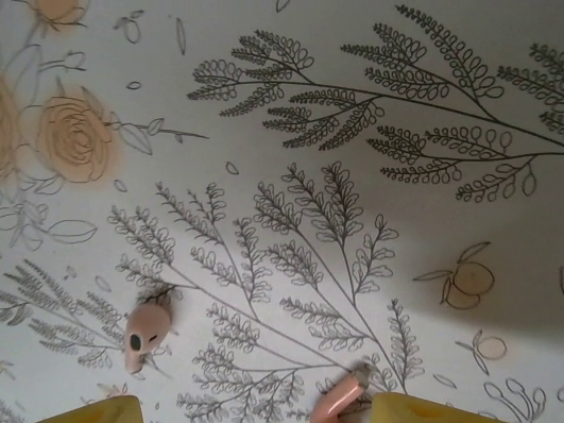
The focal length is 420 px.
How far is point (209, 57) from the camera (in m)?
0.11
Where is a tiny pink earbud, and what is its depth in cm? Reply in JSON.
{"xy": [148, 324], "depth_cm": 12.8}
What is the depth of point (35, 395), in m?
0.18
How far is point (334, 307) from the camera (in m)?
0.12
